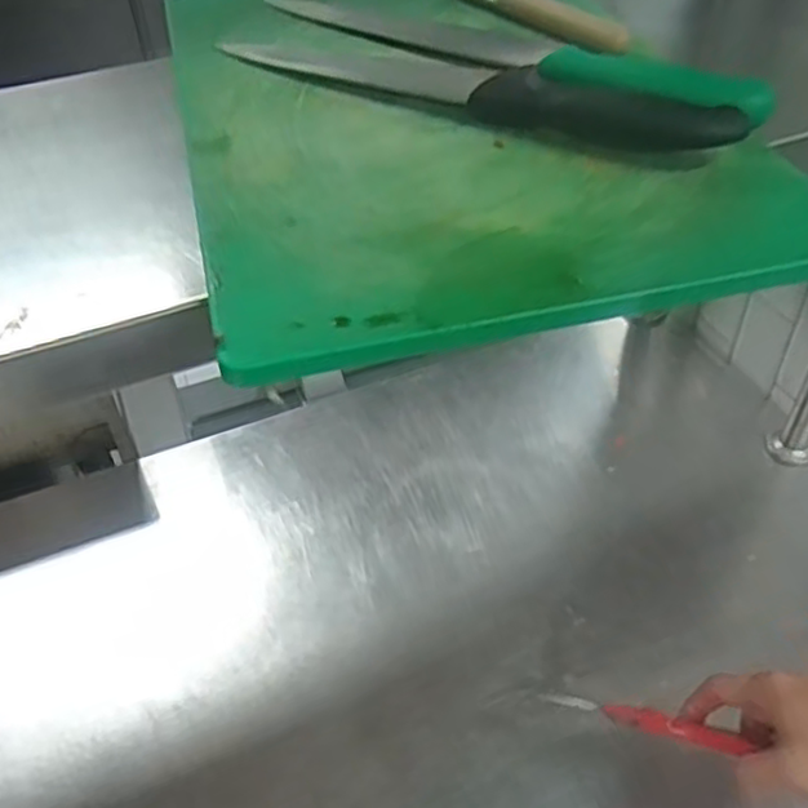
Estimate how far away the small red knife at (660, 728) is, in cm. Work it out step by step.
Edge pixels: (546, 694), (755, 753)
True span across the line of sight: about 13.6 cm
Span in the image = sqrt((755 - 546)^2 + (753 - 694)^2) = 217 px
Focal length: about 820 px
Distance = focal length * true span / span in the image = 820 * 13.6 / 217 = 51.4 cm
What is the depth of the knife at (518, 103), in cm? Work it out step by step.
Edge pixels: (225, 43), (737, 138)
True span across the line of sight: about 30.8 cm
Span in the image = sqrt((737 - 225)^2 + (138 - 43)^2) = 521 px
Distance = focal length * true span / span in the image = 820 * 30.8 / 521 = 48.5 cm
